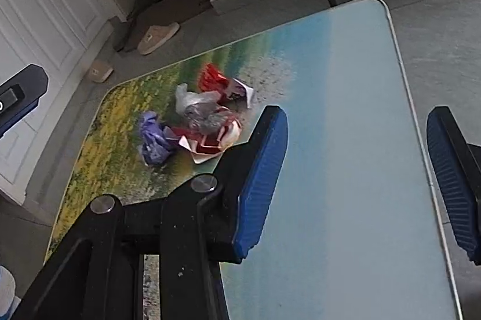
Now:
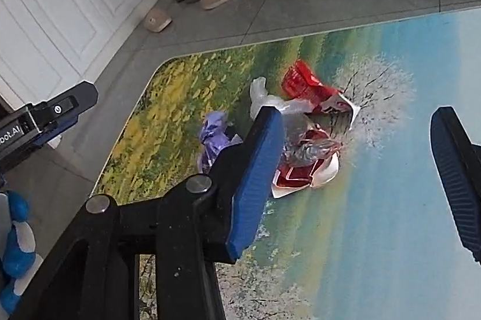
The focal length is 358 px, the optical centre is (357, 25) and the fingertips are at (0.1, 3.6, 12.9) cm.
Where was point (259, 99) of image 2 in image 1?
[181, 98]
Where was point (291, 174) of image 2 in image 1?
[205, 142]
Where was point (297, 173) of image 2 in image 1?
[209, 141]
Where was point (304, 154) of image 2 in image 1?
[210, 122]
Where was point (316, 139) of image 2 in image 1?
[220, 113]
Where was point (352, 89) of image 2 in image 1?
[249, 79]
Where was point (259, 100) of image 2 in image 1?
[181, 98]
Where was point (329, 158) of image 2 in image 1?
[230, 124]
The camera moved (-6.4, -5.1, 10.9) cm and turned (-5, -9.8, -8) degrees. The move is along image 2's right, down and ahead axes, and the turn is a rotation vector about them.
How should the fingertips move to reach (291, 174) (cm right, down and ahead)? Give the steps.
Match in image 1: (205, 142)
Lens distortion: noticeable, but triangulation still works here
Corrected for the turn = (205, 142) rotated by (5, 9.8, 8) degrees = (264, 86)
Disparity in y = 86 − 174 = -88 px
Pixels from centre = 86 − 25 = 61 px
Depth = (focal length × move down − pixels from centre × move ahead) / disparity = (358 × (-5.1) − 61 × 10.9) / (-88) = (-1825.8 − 664.9) / (-88) = -2490.7 / (-88) = 28.3 cm
Right of the camera ≈ -5.6 cm
Down from the camera ≈ 12.9 cm
From the fingertips = (right, down, depth) − fingertips = (-5.6, 12.9, 28.3) − (0.1, 3.6, 12.9) = (-5.7, 9.3, 15.4) cm
Would closing now pinch that exact spot? no
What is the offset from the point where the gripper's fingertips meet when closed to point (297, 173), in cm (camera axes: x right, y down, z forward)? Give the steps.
Match in image 1: (209, 141)
Lens distortion: noticeable, but triangulation still works here
Corrected for the turn = (209, 141) rotated by (5, 9.8, 8) degrees = (267, 86)
Disparity in y = 86 − 173 = -87 px
Pixels from centre = 86 − 25 = 61 px
Depth = (focal length × move down − pixels from centre × move ahead) / disparity = (358 × (-5.1) − 61 × 10.9) / (-87) = (-1825.8 − 664.9) / (-87) = -2490.7 / (-87) = 28.6 cm
Right of the camera ≈ -5.2 cm
Down from the camera ≈ 12.8 cm
From the fingertips = (right, down, depth) − fingertips = (-5.2, 12.8, 28.6) − (0.1, 3.6, 12.9) = (-5.3, 9.2, 15.7) cm
Would closing now pinch that exact spot? no
